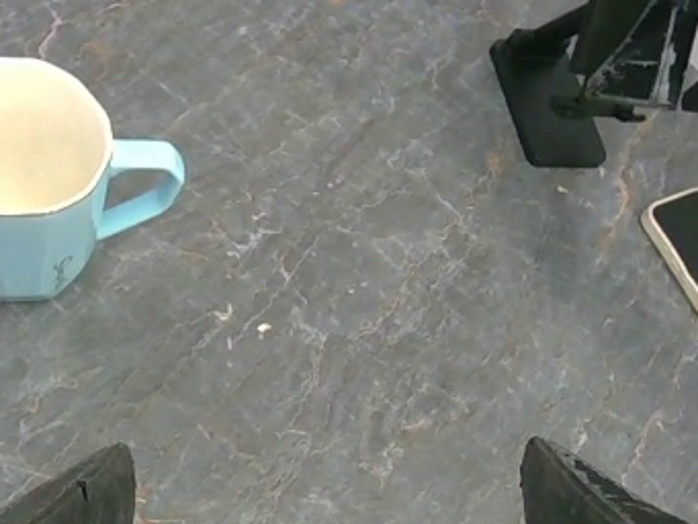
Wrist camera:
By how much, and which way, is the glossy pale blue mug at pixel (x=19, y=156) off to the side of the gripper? 15.1 centimeters to the left
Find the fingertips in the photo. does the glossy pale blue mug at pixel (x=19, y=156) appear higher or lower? higher
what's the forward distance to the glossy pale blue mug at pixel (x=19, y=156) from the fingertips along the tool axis 23.9 centimeters
